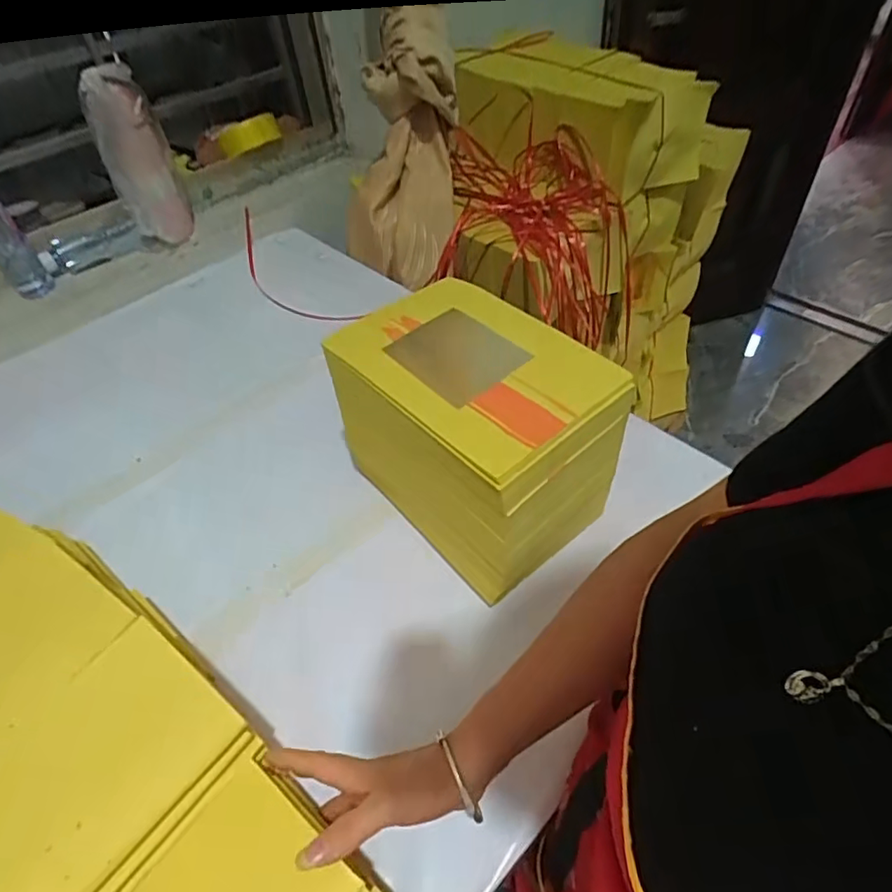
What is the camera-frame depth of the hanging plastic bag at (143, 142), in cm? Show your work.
Opposite edges: (96, 66), (178, 246)
Physical size across the line of sight: about 31.9 cm
Apparent size = sqrt((178 - 96)^2 + (246 - 66)^2) = 198 px
Focal length: about 560 px
Distance from the camera = focal length * physical size / apparent size = 560 * 31.9 / 198 = 90.2 cm
